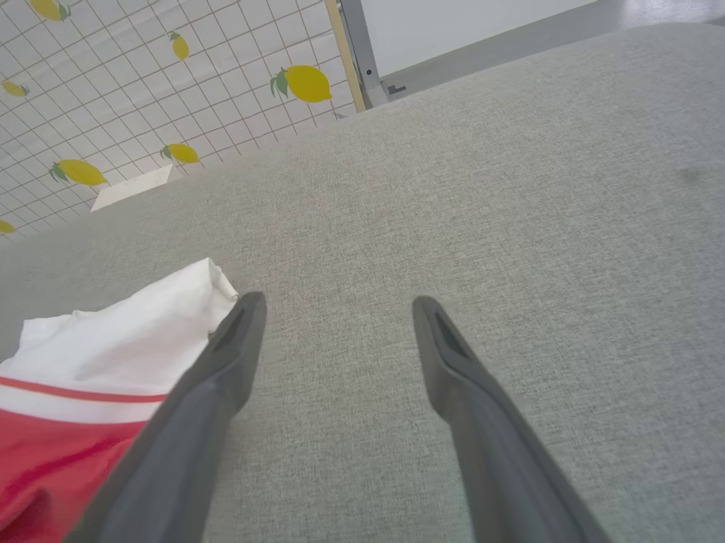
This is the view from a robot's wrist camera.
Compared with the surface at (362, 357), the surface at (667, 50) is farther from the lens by 108 mm.
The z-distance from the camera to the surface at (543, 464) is 63 mm.
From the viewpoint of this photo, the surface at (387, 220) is 238 mm away.
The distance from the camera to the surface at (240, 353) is 84 mm.
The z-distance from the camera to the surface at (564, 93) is 282 mm.
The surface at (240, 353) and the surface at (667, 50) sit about 382 mm from each other.
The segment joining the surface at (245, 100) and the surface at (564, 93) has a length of 673 mm.
